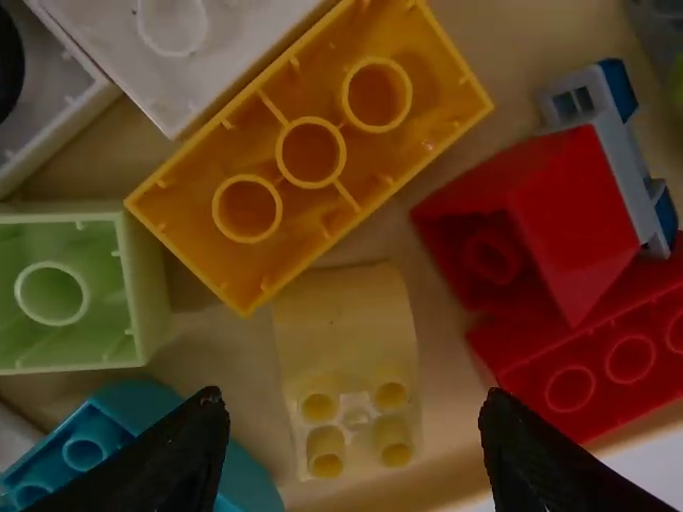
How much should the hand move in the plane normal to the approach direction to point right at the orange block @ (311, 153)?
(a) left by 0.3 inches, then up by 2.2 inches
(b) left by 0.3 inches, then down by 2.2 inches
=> a
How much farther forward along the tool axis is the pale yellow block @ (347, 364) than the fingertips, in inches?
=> 0.2 inches
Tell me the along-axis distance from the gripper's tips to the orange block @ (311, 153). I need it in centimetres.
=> 1.5 centimetres
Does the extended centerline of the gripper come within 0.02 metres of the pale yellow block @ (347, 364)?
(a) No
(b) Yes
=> b
